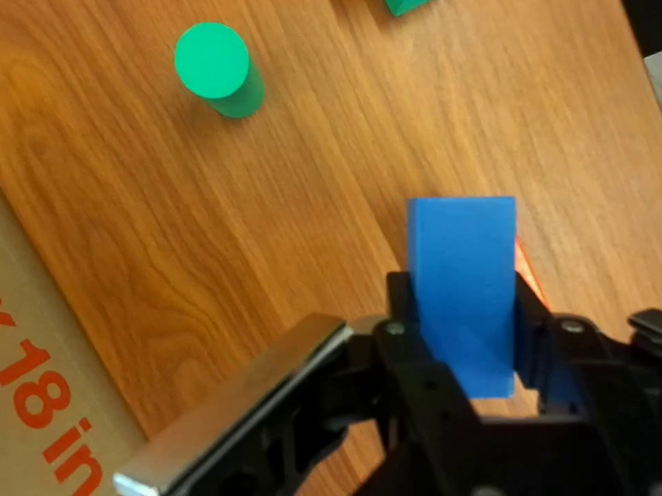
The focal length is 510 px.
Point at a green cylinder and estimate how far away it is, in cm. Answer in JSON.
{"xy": [219, 69], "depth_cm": 21.0}
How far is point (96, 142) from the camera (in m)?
0.271
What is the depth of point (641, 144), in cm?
30.0
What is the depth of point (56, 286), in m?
0.281
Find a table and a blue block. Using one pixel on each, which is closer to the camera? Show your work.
Table: pixel (313, 207), depth ≈ 28.8 cm
Blue block: pixel (463, 255), depth ≈ 15.2 cm
Compare the depths: 15.2 < 28.8
Answer: blue block
